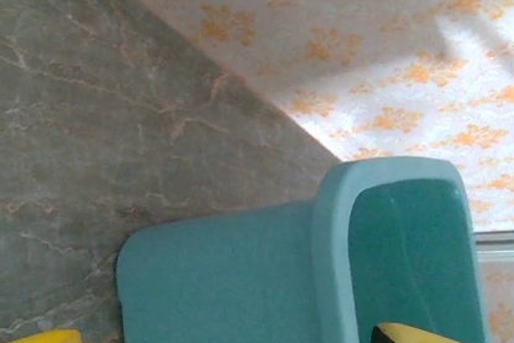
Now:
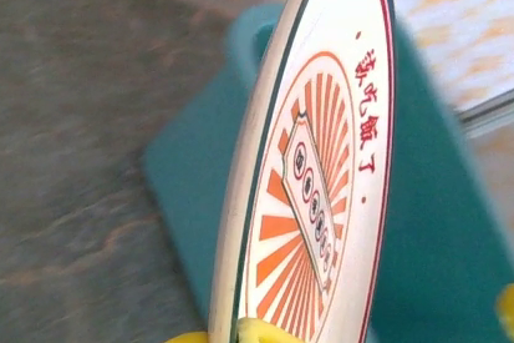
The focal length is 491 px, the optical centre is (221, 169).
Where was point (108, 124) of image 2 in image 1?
[87, 202]
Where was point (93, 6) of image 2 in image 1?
[109, 40]
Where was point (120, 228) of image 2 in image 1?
out of view
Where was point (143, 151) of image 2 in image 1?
[120, 247]
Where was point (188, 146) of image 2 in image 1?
[195, 290]
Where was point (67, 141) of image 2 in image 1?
[28, 220]
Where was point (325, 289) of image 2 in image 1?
out of view
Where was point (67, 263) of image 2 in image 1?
out of view
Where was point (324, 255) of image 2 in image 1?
out of view
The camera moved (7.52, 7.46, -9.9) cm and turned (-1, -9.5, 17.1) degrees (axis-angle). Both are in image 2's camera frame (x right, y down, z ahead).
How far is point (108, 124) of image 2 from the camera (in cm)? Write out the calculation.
Match in image 1: (87, 202)
Lens distortion: small
Without the rotation = (87, 202) rotated by (1, 9.5, -17.1) degrees = (184, 218)
Parallax in y = 218 - 124 = 94 px
Pixels from centre = 218 - 169 = 49 px
Depth = (focal length * move down - pixels from centre * move ahead) / parallax = (491 * 7.46 - 49 * (-9.9)) / 94 = (3662.86 - (-485.1)) / 94 = 4147.96 / 94 = 44.1 cm
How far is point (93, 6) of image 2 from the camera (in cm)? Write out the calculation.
Match in image 1: (109, 40)
Lens distortion: small
Without the rotation = (109, 40) rotated by (1, 9.5, -17.1) degrees = (158, 61)
Parallax in x = 158 - 93 = 65 px
Pixels from centre = 158 - 221 = -63 px
Depth = (focal length * move right - pixels from centre * move ahead) / parallax = (491 * 7.52 - (-63) * (-9.9)) / 65 = (3692.32 - 623.7) / 65 = 3068.62 / 65 = 47.2 cm
